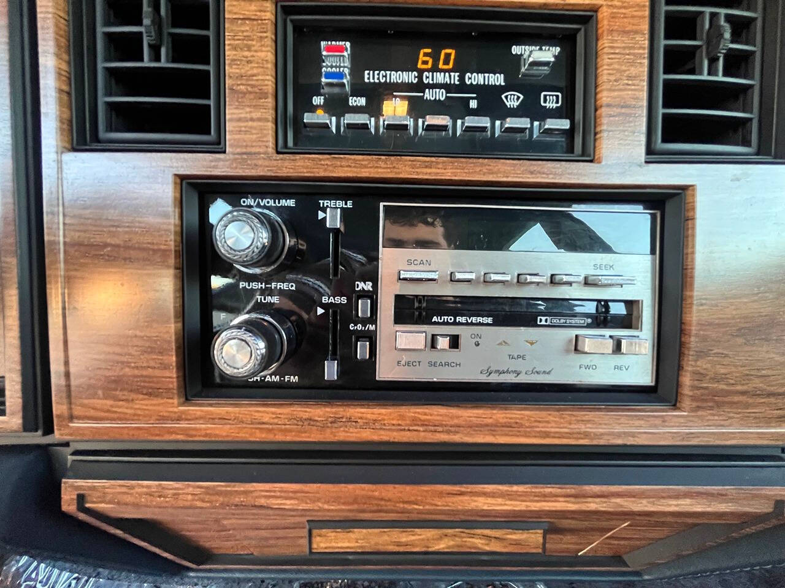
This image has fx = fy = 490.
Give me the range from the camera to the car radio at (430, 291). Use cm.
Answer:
20.6 centimetres
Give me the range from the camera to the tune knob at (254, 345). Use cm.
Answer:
19.1 centimetres
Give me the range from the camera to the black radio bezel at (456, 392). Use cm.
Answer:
21.2 centimetres
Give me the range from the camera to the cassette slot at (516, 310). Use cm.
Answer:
20.8 centimetres
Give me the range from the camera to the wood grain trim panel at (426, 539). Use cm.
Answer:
24.5 centimetres
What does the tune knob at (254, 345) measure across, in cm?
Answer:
3.5 centimetres
